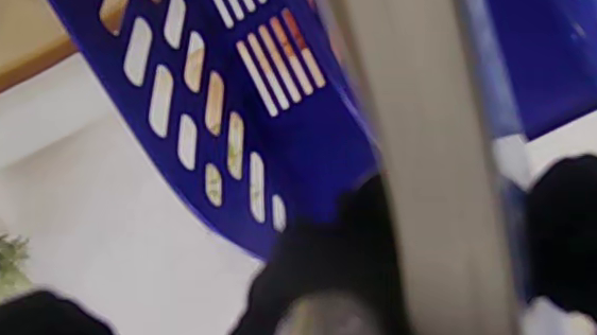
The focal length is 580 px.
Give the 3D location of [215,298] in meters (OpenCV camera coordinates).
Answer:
(-0.079, 0.125, 0.541)

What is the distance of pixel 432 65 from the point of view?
6.9cm

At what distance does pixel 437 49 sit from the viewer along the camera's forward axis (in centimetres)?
6.9

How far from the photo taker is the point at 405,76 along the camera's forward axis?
0.228 feet

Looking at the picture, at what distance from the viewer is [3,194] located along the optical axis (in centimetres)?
57.9

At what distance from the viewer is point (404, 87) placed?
6.9 centimetres

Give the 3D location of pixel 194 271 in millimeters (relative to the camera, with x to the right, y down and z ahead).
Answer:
(-99, 101, 548)

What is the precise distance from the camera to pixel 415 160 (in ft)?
0.228

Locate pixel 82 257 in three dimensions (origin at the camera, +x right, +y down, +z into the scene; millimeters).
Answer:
(-211, 89, 561)

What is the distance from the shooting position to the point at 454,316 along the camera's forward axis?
6.9cm

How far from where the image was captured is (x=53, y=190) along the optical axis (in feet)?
1.890

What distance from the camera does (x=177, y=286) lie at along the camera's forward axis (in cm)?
54.7
